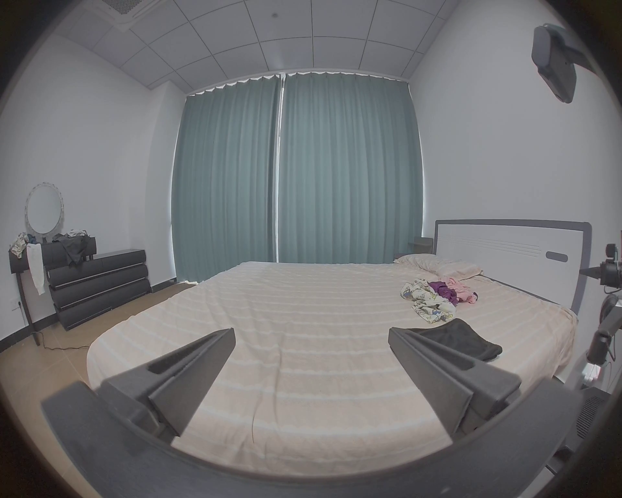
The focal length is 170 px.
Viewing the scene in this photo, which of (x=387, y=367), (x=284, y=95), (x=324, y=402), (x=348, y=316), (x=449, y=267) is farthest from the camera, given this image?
(x=284, y=95)

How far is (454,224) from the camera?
123.8cm

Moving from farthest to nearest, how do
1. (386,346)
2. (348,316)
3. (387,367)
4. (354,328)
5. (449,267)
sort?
(449,267), (348,316), (354,328), (386,346), (387,367)

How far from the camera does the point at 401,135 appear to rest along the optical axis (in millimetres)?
1676

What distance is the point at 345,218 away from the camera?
1.837 m

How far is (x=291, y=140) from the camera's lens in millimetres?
1737

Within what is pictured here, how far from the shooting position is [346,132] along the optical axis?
1705mm

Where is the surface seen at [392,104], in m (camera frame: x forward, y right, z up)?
(1.618, 1.059, 1.876)

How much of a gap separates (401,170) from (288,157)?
1338 millimetres

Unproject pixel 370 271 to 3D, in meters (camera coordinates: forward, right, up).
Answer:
(1.283, 0.478, -0.178)

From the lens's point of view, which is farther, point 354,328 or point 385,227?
point 385,227

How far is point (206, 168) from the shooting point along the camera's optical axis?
5.890 ft

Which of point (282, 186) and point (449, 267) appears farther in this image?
point (282, 186)

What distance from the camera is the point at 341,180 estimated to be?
70.13 inches

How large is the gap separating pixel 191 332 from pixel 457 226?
193.3 cm

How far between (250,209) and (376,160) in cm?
158.0

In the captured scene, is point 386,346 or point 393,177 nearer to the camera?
point 386,346

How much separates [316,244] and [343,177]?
2.676 ft

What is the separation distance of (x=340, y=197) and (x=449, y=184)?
1.157 meters

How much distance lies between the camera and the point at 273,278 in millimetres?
1129

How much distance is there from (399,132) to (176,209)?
3065 millimetres

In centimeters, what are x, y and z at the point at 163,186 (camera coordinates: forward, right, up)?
(168.2, -192.5, 81.8)

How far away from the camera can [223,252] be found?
1.936 meters
